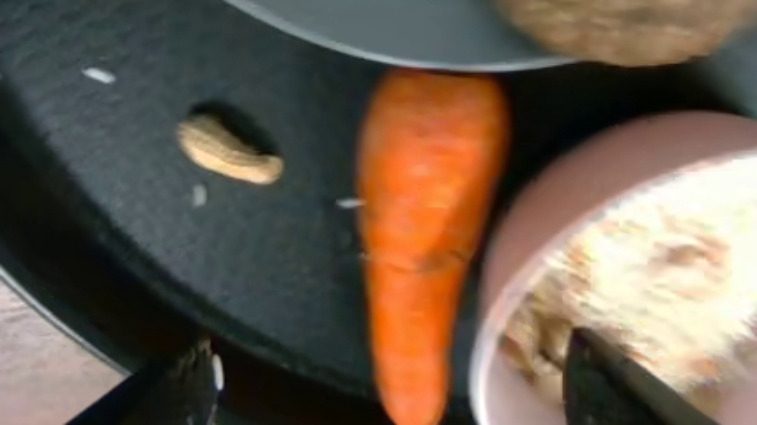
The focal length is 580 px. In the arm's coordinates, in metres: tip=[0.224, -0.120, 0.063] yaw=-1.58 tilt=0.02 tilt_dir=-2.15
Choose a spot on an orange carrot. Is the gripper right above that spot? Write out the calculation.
Orange carrot: pixel (420, 255)
Where the gripper would land: (387, 211)
Gap right in the image ≈ 0.008 m
Gap up in the image ≈ -0.012 m
Image right, in the arm's axes = (cos(yaw), sin(yaw)) = (cos(-1.58), sin(-1.58)) = (-0.009, -1.000)
Image up, in the arm's axes = (-sin(yaw), cos(yaw)) = (1.000, -0.009)
Move = gap right × image right + gap up × image up = 0.008 × (-0.009, -1.000) + (-0.012) × (1.000, -0.009) = (-0.012, -0.008) m
Target = tip + move = (0.224, -0.120) + (-0.012, -0.008) = (0.212, -0.128) m
Distance to move = √((-0.012)² + (-0.008)²) = 0.014 m
Lined up (within 0.02 m)? 0.014 < 0.02, so yes
